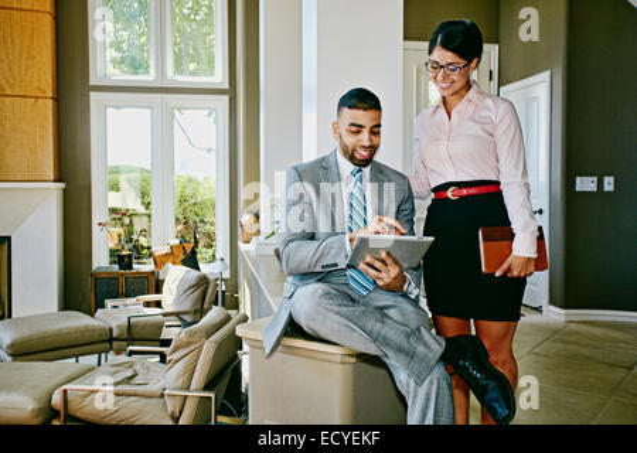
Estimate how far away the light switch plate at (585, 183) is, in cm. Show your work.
Edge pixels: (574, 184), (597, 184)
True size ≈ 18.4 cm
Apparent size = 597 − 574 = 23 px
Focal length ≈ 630 px
Depth = focal length × true size ÷ apparent size = 630 × 18.4 ÷ 23 = 504.0 cm
